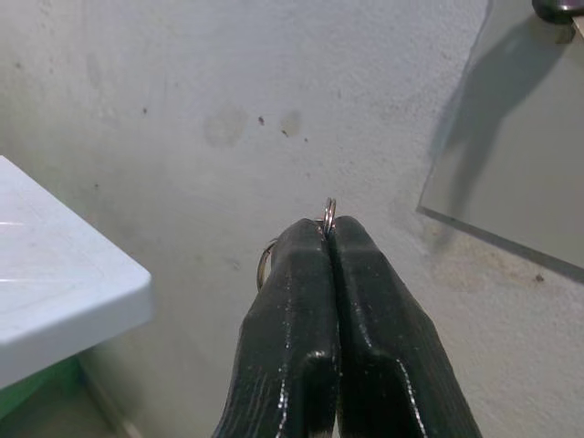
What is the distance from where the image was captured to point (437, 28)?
245 millimetres

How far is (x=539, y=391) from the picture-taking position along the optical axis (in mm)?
252

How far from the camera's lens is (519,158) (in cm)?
22.8

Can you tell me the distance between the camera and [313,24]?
1.018ft

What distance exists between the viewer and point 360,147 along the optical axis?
0.304 meters

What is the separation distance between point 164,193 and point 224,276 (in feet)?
0.508

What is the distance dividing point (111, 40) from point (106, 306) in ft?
1.351

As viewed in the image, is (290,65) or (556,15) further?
(290,65)

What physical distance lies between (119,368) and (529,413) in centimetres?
84.8

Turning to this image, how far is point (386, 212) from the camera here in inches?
11.81

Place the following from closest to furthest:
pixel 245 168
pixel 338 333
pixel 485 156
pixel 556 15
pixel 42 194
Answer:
pixel 338 333
pixel 556 15
pixel 485 156
pixel 245 168
pixel 42 194

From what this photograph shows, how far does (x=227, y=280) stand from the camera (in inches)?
18.63

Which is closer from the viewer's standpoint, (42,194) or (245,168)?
(245,168)

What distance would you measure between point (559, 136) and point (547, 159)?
0.55 inches

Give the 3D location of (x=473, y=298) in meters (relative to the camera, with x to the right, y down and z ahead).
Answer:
(0.132, 0.060, 0.268)

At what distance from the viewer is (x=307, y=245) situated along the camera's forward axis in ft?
0.262

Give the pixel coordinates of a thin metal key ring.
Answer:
[329, 213]

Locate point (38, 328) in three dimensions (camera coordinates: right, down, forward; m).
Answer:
(-0.190, 0.085, 0.278)
